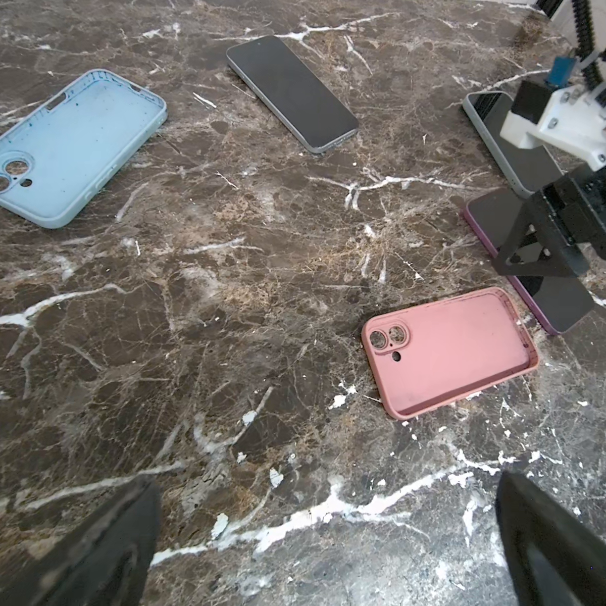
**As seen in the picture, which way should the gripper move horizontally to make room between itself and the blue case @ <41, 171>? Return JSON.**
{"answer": "right"}

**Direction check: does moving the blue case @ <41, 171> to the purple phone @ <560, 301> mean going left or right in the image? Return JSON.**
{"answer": "right"}

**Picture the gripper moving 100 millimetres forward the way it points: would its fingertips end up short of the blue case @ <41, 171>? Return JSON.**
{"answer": true}

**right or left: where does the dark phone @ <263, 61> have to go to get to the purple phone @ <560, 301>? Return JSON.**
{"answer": "right"}

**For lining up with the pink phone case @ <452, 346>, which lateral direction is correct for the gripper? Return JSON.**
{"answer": "right"}

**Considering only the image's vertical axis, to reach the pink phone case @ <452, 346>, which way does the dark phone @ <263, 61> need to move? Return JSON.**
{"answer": "down"}

